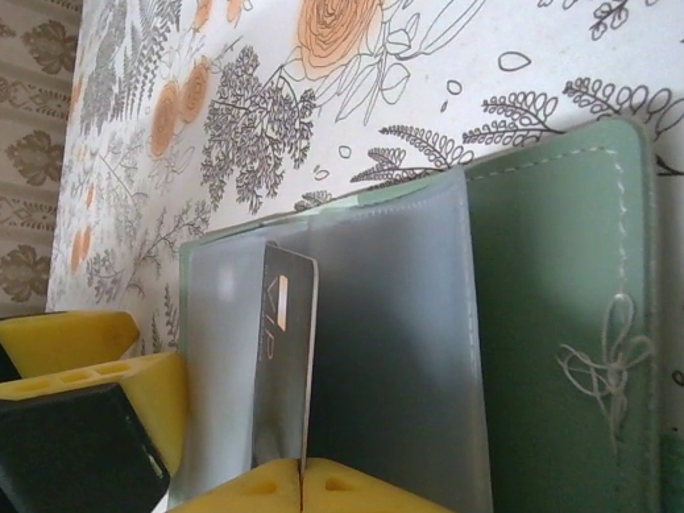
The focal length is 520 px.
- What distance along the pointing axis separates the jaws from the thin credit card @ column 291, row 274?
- 3 cm
